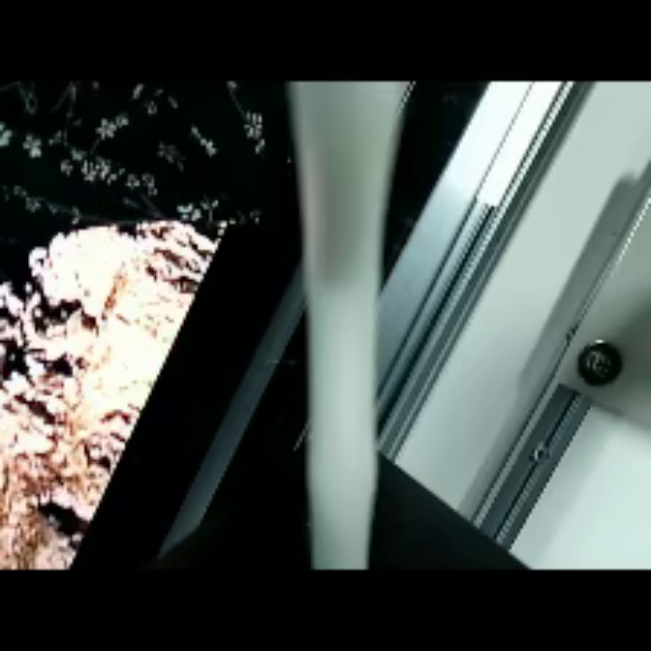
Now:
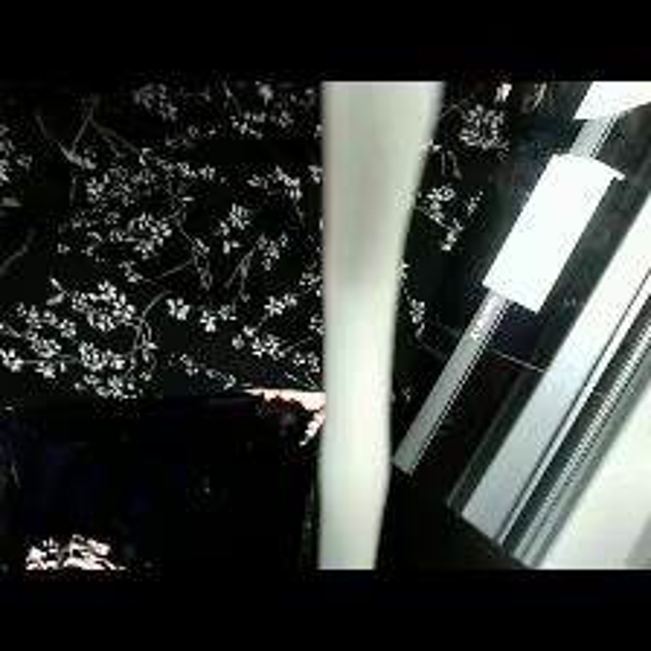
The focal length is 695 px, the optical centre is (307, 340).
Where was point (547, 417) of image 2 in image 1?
[429, 237]
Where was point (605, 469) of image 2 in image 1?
[488, 284]
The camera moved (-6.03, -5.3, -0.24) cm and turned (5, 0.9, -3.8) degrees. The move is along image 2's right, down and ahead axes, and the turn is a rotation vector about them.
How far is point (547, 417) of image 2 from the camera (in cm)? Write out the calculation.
In image 1: (429, 237)
Lens distortion: small
Without the rotation = (429, 237) rotated by (-5, -0.9, 3.8) degrees = (421, 306)
Parallax in x = 421 − 547 = -126 px
Pixels from centre = 421 − 307 = 114 px
Depth = (focal length × move right − pixels from centre × move ahead) ÷ parallax = (695 × (-6.03) − 114 × (-0.24)) ÷ (-126) = (-4190.85 − (-27.36)) ÷ (-126) = -4163.49 ÷ (-126) = 33.0 cm
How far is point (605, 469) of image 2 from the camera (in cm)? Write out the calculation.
In image 1: (488, 284)
Lens distortion: small
Without the rotation = (488, 284) rotated by (-5, -0.9, 3.8) degrees = (477, 356)
Parallax in x = 477 − 605 = -128 px
Pixels from centre = 477 − 307 = 170 px
Depth = (focal length × move right − pixels from centre × move ahead) ÷ parallax = (695 × (-6.03) − 170 × (-0.24)) ÷ (-128) = (-4190.85 − (-40.8)) ÷ (-128) = -4150.05 ÷ (-128) = 32.4 cm
